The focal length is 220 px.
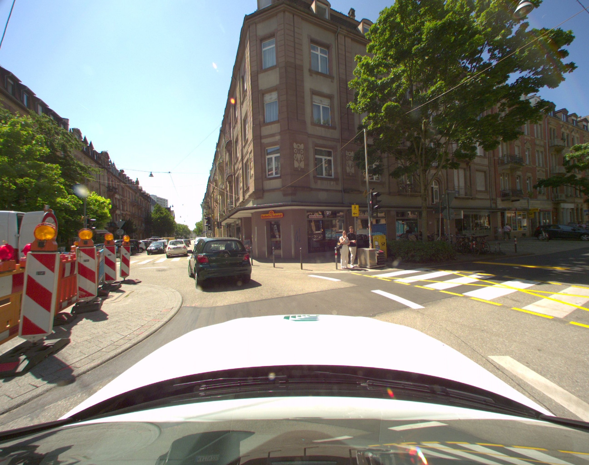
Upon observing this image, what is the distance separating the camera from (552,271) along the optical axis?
284 inches

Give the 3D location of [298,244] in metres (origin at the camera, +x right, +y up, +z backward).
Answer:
(0.01, -0.85, -13.86)

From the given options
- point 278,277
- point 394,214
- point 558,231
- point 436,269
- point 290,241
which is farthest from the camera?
point 558,231

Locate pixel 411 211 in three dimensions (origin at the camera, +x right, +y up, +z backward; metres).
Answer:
(9.49, 1.62, -18.61)

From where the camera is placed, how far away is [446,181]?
795 inches

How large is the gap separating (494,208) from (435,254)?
659 inches

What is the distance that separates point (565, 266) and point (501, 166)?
821 inches

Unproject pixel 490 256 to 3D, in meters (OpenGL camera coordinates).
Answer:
(9.83, -1.28, -11.31)

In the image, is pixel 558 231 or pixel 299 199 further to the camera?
pixel 558 231

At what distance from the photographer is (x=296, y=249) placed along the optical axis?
45.1ft

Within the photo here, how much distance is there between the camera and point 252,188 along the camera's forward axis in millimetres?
15238

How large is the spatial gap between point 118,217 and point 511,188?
7138cm

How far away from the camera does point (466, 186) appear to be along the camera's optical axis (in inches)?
845

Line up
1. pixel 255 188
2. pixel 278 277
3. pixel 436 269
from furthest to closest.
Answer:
pixel 255 188 > pixel 436 269 > pixel 278 277

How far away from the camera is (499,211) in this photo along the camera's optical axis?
24399mm

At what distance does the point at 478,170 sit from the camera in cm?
2252

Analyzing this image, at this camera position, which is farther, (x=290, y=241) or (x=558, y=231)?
(x=558, y=231)

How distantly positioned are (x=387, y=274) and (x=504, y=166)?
2512 cm

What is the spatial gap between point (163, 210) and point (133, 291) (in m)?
83.2

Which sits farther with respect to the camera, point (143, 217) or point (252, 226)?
point (143, 217)

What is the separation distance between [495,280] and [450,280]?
3.43 ft

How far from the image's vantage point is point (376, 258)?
9939mm

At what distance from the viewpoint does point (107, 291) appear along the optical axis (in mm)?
4847
